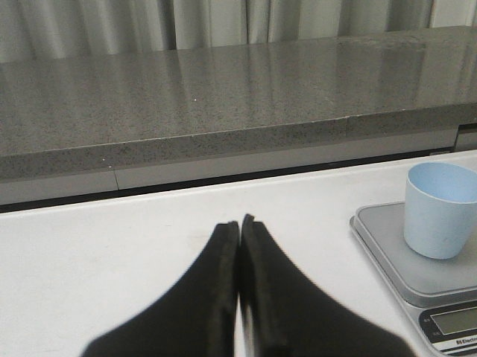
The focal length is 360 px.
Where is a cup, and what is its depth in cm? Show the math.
Position in the image: (442, 209)
Endpoints: (439, 259), (442, 162)
Apparent span = sqrt((442 - 439)^2 + (259 - 162)^2) = 97 px
Actual span ≈ 10.2 cm
Distance = focal length * actual span / apparent span = 360 * 10.2 / 97 = 37.9 cm
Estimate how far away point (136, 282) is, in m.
0.43
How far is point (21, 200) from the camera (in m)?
0.56
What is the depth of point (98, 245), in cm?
48.4
